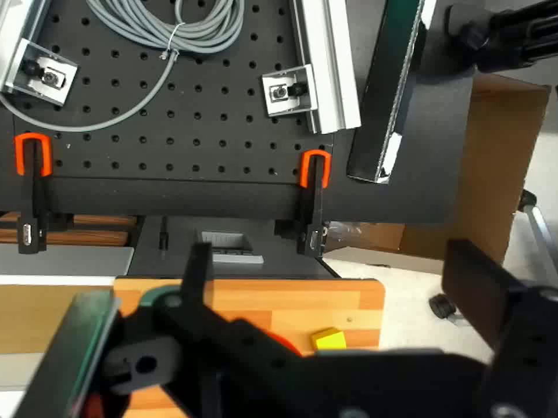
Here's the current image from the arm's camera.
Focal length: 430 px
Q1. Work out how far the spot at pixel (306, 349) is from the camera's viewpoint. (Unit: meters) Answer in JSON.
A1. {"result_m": 0.649}

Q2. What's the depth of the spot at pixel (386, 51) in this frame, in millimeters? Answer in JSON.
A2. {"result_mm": 562}

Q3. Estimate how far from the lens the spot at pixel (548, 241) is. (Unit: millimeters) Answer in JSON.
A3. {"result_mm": 1259}

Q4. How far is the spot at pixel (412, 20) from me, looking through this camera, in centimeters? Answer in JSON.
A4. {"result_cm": 54.0}

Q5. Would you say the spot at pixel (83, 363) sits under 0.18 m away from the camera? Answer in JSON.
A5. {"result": true}

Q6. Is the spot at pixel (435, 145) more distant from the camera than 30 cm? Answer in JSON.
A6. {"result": true}

